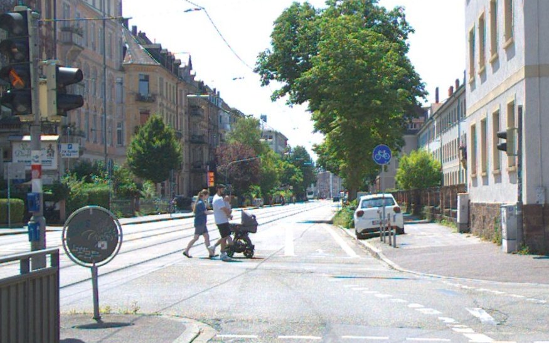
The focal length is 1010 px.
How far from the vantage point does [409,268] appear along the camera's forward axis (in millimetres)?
22314

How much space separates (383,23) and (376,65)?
1115 cm

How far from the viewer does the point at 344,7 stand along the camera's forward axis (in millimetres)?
62888

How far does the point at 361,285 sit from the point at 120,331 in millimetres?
6911

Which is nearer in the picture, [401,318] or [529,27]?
[401,318]

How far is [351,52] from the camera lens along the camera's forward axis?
52.1m

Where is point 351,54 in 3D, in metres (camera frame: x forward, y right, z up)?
(51.90, 3.93, 5.71)

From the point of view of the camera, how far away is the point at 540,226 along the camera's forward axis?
22762 millimetres

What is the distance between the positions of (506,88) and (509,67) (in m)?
0.82

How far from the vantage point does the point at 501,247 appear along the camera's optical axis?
2513cm

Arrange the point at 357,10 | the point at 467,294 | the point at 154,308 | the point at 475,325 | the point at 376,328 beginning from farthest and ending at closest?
the point at 357,10 > the point at 467,294 > the point at 154,308 > the point at 475,325 > the point at 376,328

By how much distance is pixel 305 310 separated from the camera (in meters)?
13.2

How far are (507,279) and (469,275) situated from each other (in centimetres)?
119

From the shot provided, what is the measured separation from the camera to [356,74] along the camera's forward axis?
5161 centimetres

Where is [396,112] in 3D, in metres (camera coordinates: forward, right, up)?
(52.72, 6.36, 2.96)

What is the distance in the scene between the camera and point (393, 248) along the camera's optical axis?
28212mm

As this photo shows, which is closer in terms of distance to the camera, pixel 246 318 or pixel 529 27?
pixel 246 318

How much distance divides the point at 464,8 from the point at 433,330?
24807 millimetres

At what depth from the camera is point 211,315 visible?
12666mm

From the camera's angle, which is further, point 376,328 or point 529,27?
point 529,27

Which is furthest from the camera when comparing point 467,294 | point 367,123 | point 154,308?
point 367,123

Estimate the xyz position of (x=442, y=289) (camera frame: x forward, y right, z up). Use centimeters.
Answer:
(1666, 279, -186)

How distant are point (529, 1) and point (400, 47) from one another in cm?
4024
